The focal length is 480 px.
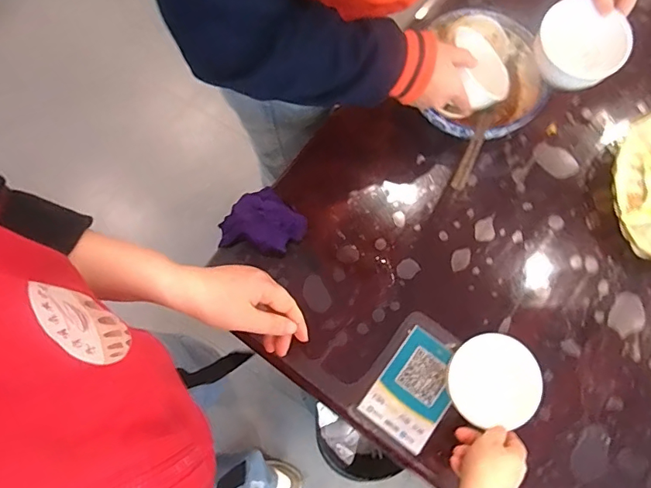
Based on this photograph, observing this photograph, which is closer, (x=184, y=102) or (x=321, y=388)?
(x=321, y=388)

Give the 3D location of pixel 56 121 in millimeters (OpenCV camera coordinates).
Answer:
(-847, -386, 1478)

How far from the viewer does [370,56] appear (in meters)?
0.51

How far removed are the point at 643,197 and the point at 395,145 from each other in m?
0.35

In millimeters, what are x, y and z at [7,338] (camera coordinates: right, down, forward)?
(-144, 42, 210)

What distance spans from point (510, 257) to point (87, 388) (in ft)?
1.86

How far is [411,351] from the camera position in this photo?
0.62 m

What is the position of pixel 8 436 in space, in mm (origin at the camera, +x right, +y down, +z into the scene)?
(-131, 79, 191)

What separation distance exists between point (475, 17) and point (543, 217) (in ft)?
0.97

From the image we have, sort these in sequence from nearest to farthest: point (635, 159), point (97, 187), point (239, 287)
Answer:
1. point (239, 287)
2. point (635, 159)
3. point (97, 187)

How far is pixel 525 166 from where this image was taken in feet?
2.27

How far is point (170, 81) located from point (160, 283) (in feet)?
4.09

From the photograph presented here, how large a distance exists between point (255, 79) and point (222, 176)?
3.174 ft

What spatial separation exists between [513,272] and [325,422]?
0.59 m

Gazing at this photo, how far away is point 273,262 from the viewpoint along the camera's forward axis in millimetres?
646

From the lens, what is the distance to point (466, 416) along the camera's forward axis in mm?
549

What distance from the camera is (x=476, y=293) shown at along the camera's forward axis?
645 mm

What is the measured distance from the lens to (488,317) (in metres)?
0.64

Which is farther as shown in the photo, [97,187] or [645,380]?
[97,187]

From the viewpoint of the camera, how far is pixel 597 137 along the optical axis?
699mm

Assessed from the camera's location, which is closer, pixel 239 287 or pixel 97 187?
pixel 239 287

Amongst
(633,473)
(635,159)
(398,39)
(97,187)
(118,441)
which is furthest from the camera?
(97,187)

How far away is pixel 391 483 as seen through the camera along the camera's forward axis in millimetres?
1222
